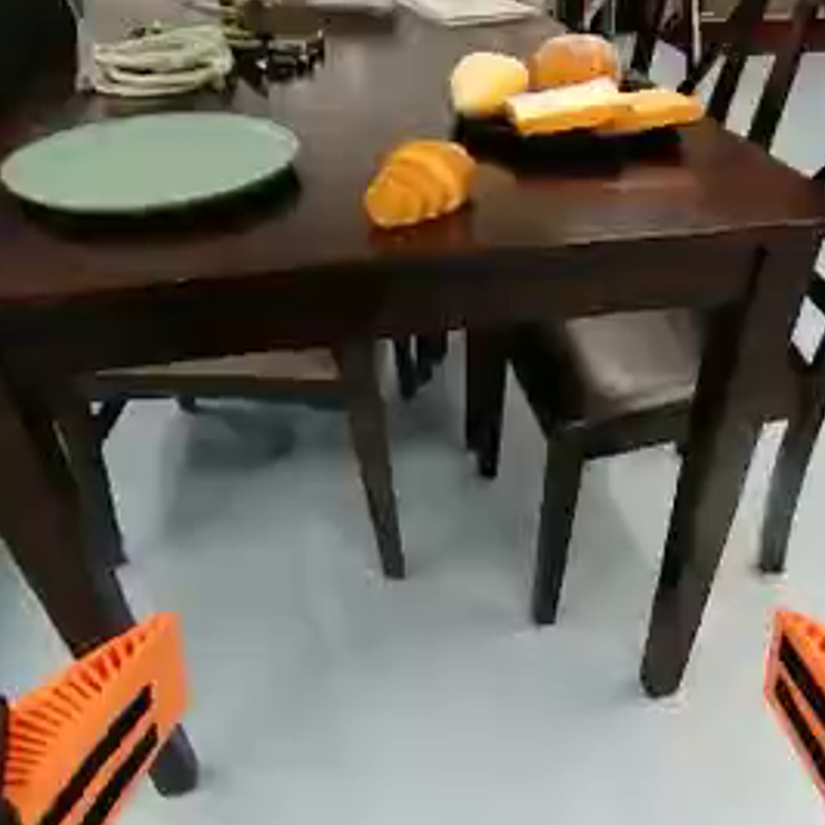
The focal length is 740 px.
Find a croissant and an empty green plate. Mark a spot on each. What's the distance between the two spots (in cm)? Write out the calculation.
Croissant: pixel (418, 183), depth ~ 58.3 cm
Empty green plate: pixel (152, 165), depth ~ 67.4 cm
Gap across the image ~ 25.6 cm
Depth gap = 67.4 - 58.3 = 9.1 cm
Distance = sqrt(gap across the image**2 + depth gap**2) = sqrt(25.6**2 + 9.1**2) = 27.2 cm
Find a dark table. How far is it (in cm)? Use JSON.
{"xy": [350, 270], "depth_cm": 55.7}
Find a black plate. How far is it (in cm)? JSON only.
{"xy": [520, 140], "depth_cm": 74.5}
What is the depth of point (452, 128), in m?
0.80
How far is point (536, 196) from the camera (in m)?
0.65
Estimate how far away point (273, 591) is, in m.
1.20
